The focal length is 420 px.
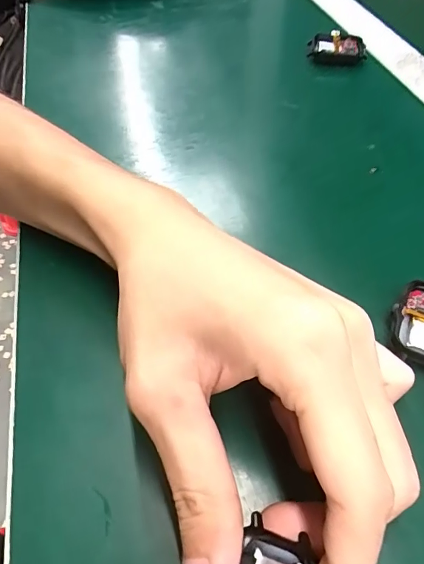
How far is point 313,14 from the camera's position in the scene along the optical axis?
0.585 m

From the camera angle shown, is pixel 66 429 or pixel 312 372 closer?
pixel 312 372

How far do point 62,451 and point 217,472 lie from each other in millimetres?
79

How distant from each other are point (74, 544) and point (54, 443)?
0.131 feet

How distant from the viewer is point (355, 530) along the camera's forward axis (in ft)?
0.377

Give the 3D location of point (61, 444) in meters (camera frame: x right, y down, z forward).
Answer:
(-0.063, 0.068, 0.174)

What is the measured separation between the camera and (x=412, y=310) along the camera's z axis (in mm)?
197

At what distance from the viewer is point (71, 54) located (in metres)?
0.370

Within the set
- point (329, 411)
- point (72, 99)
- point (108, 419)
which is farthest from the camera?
point (72, 99)

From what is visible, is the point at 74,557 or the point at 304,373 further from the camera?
the point at 74,557

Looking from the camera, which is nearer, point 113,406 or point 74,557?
point 74,557

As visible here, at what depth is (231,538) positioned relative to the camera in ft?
0.383

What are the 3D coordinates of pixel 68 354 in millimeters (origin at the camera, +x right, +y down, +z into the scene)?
(-67, 34, 196)

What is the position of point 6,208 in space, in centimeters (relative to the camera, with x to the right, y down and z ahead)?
(-11.5, -4.1, 23.4)

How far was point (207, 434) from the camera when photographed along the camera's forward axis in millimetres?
132

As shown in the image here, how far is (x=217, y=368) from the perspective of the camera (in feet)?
0.450

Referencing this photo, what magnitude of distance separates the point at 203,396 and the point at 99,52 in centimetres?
34.9

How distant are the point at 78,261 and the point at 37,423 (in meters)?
0.083

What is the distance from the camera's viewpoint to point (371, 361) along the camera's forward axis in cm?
13.7

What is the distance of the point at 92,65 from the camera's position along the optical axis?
0.363 metres

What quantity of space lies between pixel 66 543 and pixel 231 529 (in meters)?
0.071

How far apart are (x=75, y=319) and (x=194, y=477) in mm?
109

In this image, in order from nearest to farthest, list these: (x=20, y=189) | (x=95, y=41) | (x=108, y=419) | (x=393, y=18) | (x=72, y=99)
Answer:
1. (x=108, y=419)
2. (x=20, y=189)
3. (x=72, y=99)
4. (x=95, y=41)
5. (x=393, y=18)
